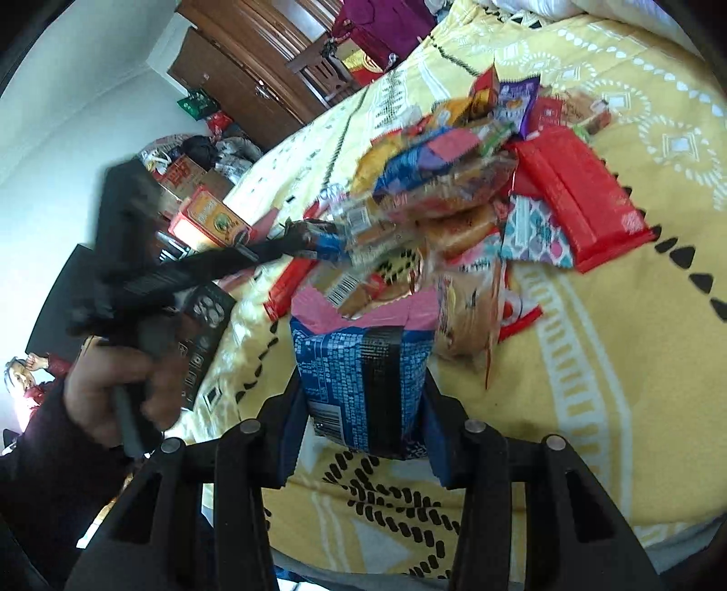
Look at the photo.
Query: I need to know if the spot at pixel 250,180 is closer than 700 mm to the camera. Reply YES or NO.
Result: NO
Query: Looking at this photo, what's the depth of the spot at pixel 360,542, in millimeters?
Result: 113
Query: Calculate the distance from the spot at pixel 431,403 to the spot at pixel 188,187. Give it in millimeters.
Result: 2137
